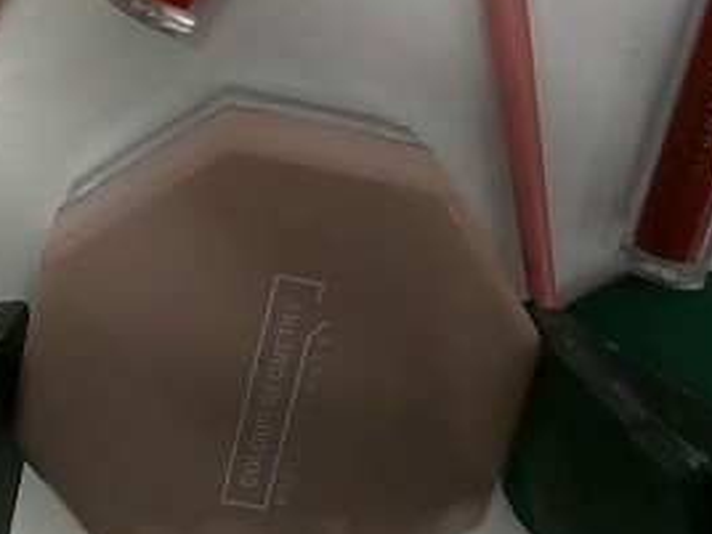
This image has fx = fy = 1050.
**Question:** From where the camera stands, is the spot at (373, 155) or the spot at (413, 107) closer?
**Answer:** It looks like the spot at (373, 155) is nearer.

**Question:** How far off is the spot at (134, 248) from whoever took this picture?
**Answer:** About 12.3cm.

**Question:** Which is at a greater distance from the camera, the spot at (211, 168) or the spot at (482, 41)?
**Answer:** The spot at (482, 41), I'd say.

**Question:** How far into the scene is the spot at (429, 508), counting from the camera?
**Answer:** Around 13.6cm.

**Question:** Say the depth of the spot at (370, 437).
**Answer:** Estimated at 13.2cm.

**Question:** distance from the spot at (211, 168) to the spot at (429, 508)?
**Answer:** Roughly 5.1cm.

